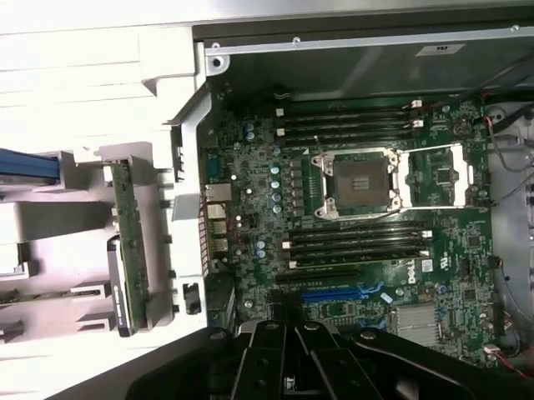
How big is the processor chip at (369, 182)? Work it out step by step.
True size ≈ 5.8 cm
Edges: (335, 184), (388, 181)
Apparent size = sqrt((388 - 335)^2 + (184 - 181)^2) = 53 px
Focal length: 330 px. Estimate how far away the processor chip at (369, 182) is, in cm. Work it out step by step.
Depth = focal length * true size / apparent size = 330 * 5.8 / 53 = 36.1 cm
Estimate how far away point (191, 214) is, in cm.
20.4
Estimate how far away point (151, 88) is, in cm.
21.7
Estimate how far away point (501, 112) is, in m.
0.366
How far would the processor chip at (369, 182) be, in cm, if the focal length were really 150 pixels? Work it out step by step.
Depth = focal length * true size / apparent size = 150 * 5.8 / 53 = 16.4 cm
